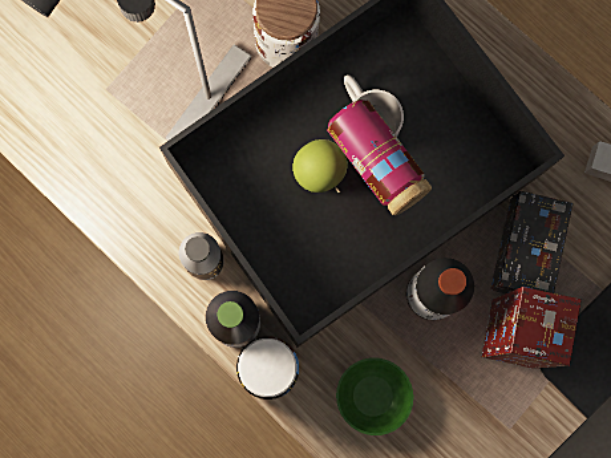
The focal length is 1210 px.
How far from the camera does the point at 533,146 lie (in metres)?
1.566

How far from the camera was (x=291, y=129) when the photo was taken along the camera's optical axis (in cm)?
162.4

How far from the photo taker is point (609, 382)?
1581mm

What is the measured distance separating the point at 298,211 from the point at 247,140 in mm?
119

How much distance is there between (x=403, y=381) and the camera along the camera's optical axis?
1.564 metres

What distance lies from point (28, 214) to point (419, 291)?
119.8 centimetres

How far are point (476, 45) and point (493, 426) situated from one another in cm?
48.7

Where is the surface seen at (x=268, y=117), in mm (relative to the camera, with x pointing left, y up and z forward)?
(49, 150, 1625)

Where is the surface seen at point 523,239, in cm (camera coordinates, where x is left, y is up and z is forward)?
(-27.3, -1.3, 154.4)

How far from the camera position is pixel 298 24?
4.897 ft

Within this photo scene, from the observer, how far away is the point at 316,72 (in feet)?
5.362

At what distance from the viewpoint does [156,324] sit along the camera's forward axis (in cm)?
240.3

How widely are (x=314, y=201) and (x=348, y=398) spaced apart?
0.863 ft

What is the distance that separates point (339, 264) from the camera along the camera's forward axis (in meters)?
1.601
